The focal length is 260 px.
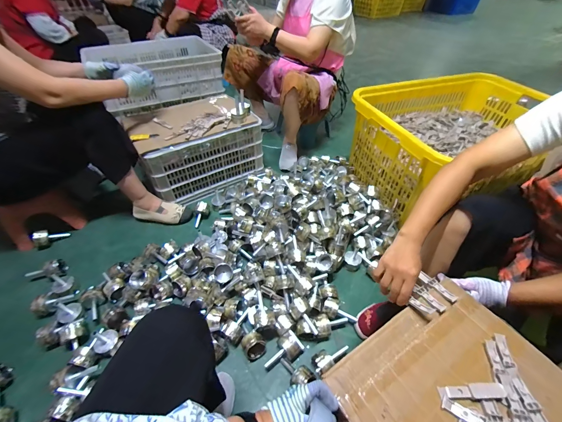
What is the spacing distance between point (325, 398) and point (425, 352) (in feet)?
0.699

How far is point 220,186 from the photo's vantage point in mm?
1235

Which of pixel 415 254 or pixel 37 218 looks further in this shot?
pixel 37 218

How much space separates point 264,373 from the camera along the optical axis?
0.720 meters

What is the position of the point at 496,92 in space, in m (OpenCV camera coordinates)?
(1.083, -0.594, 1.296)

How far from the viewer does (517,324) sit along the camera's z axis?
0.820 meters

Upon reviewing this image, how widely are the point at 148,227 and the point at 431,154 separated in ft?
3.598

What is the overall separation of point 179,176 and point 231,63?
0.725 metres

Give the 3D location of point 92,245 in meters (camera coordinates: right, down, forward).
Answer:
(-0.748, 0.136, 1.009)

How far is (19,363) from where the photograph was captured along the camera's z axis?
2.411 ft

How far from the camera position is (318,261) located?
901 mm

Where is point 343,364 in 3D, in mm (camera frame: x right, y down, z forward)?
(112, 278, 462)

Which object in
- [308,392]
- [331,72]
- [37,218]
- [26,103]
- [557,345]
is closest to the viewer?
[308,392]

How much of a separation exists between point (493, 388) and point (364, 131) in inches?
37.54

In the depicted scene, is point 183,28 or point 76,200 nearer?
point 76,200

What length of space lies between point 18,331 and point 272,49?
1451 mm

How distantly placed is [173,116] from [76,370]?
946 mm

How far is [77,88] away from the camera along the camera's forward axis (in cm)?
78.1

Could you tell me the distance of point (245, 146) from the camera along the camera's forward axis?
1.171m

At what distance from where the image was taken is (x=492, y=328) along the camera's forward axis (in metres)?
0.511

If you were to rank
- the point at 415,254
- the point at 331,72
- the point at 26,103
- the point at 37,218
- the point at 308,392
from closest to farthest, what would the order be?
the point at 308,392 < the point at 415,254 < the point at 26,103 < the point at 37,218 < the point at 331,72

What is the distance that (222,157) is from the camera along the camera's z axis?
1.141 metres
